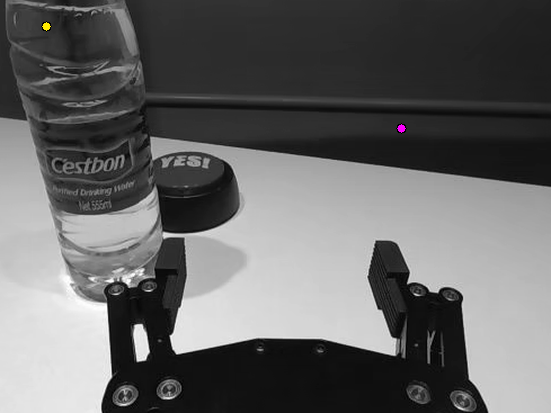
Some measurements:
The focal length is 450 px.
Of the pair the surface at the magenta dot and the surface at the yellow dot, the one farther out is the surface at the magenta dot.
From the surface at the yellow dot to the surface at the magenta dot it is 75.3 cm.
